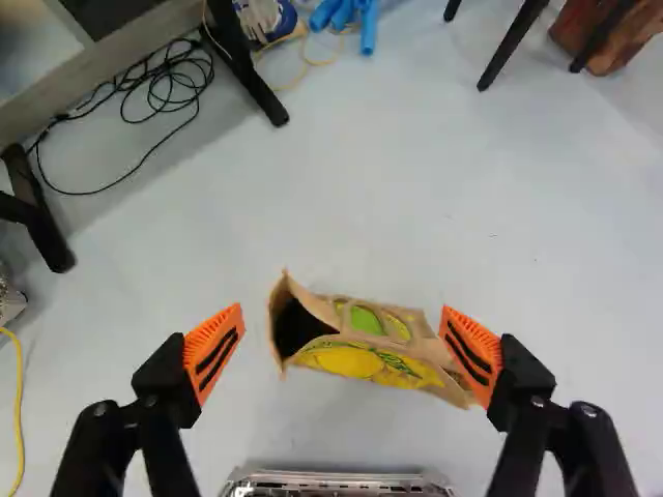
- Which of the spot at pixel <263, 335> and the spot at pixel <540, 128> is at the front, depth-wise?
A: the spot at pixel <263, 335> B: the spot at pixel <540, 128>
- A
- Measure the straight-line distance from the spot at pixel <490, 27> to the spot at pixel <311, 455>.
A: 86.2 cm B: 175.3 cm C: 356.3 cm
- B
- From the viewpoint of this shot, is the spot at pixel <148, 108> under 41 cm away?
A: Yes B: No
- B
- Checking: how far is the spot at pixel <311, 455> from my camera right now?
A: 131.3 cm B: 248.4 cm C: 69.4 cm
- C
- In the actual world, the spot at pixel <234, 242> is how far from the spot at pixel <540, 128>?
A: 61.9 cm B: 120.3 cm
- B
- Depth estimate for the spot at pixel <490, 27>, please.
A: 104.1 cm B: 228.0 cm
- A
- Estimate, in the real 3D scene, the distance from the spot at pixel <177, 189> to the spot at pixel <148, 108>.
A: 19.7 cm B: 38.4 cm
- B
